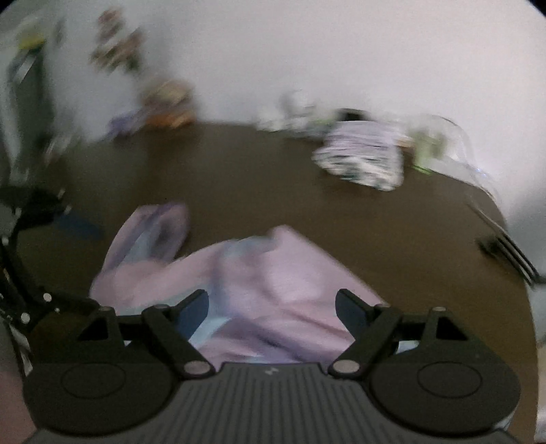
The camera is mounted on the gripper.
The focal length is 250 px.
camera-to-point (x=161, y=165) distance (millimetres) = 530
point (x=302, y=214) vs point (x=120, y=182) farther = point (x=120, y=182)
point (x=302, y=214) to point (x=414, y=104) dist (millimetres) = 461
